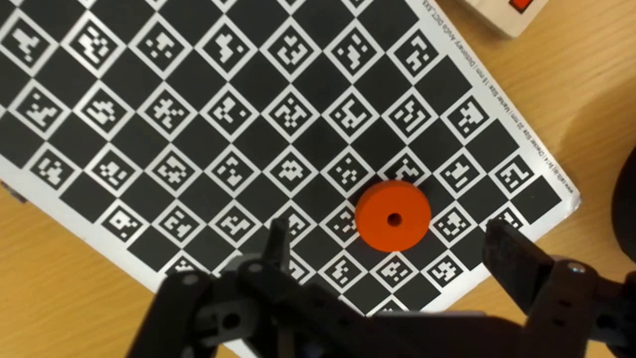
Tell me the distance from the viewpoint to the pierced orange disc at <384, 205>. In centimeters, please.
17.5

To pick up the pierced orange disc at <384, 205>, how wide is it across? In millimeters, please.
37

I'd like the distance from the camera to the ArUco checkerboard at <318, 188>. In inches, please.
7.2

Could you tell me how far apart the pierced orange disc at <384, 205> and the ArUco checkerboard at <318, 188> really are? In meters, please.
0.034

